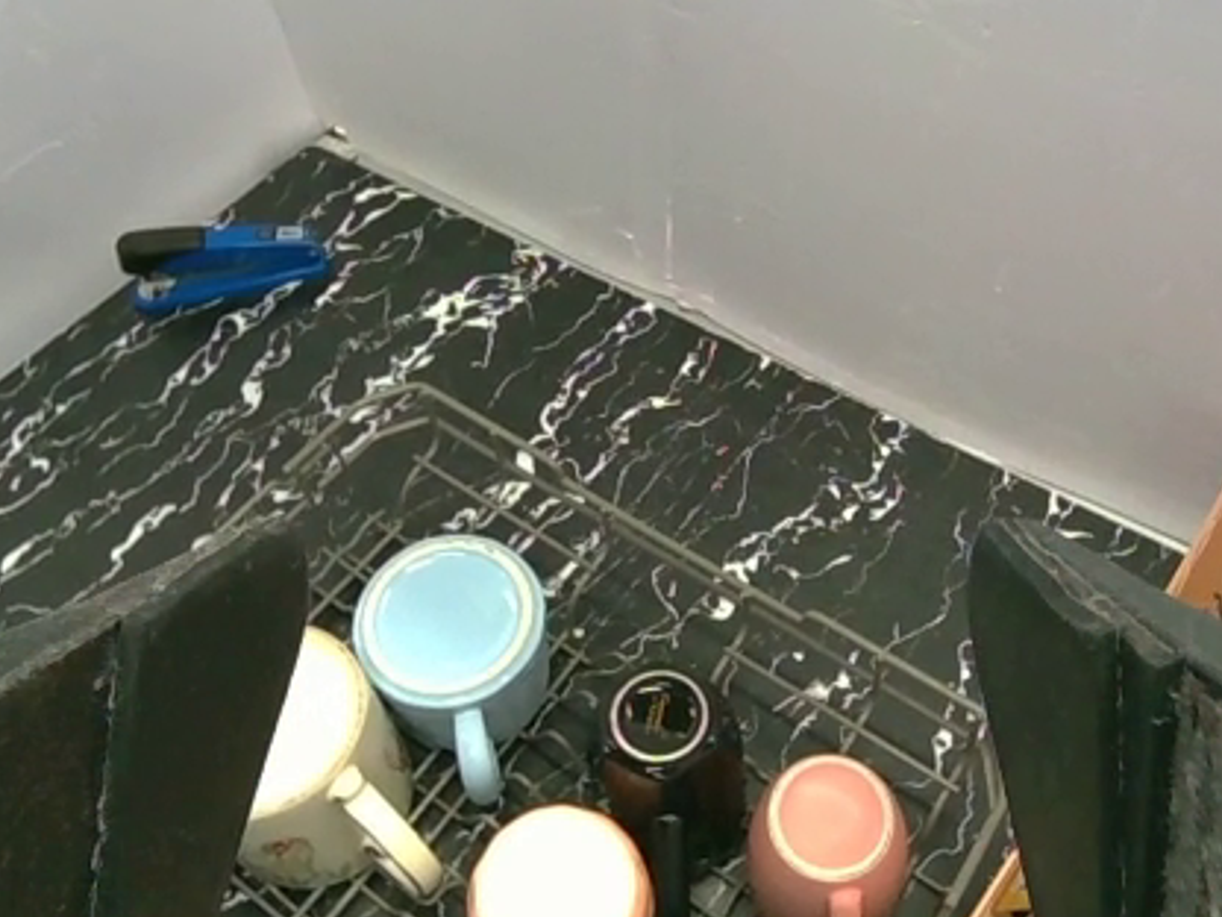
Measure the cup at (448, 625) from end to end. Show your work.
True size ≈ 11.5 cm
Endpoints: (391, 562), (531, 717)
Apparent size = √((531 - 391)² + (717 - 562)²) = 209 px
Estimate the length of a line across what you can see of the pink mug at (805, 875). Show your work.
True size ≈ 7.1 cm
Endpoints: (746, 855), (893, 907)
Apparent size = √((893 - 746)² + (907 - 855)²) = 156 px
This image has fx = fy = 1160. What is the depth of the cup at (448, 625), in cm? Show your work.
Distance = focal length · true size / apparent size = 1160 · 11.5 / 209 = 63.8 cm
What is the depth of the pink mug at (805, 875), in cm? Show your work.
Distance = focal length · true size / apparent size = 1160 · 7.1 / 156 = 52.8 cm
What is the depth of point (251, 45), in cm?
97.4
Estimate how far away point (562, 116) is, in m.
0.85
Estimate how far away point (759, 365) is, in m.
0.85
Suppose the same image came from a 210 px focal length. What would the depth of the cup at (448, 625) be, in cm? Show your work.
Distance = focal length · true size / apparent size = 210 · 11.5 / 209 = 11.6 cm
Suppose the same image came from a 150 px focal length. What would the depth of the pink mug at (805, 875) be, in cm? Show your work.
Distance = focal length · true size / apparent size = 150 · 7.1 / 156 = 6.8 cm
